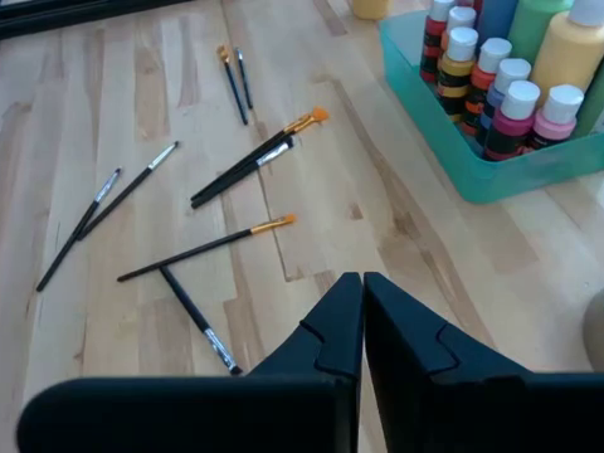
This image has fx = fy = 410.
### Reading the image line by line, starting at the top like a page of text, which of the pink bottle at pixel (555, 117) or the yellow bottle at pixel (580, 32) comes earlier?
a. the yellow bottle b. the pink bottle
a.

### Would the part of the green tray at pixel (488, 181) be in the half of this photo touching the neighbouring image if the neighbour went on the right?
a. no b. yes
b.

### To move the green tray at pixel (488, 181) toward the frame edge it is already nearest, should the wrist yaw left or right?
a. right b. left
b.

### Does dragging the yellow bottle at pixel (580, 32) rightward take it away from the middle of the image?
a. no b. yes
b.

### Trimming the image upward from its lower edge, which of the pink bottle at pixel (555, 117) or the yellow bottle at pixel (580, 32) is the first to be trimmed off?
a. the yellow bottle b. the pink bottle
b.

